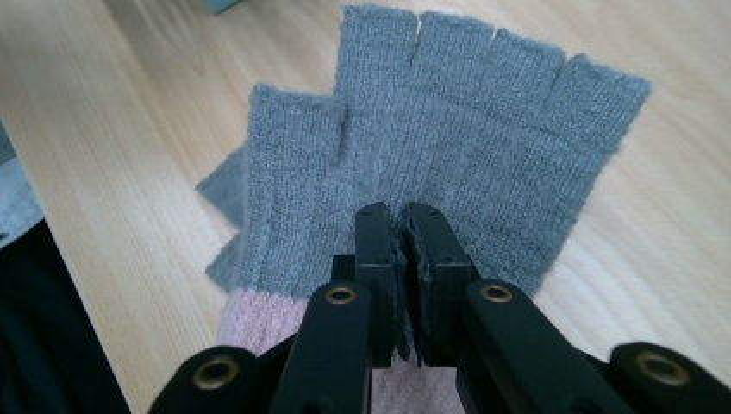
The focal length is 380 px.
**Say the depth of the pink cuff @ (261, 314). No need to be exact.**
9 cm

**Range to the point at (678, 37)? No need to be exact.**
22 cm

**From the point at (678, 37), how far is the pink cuff @ (261, 314)? No need to be exact.**
28 cm

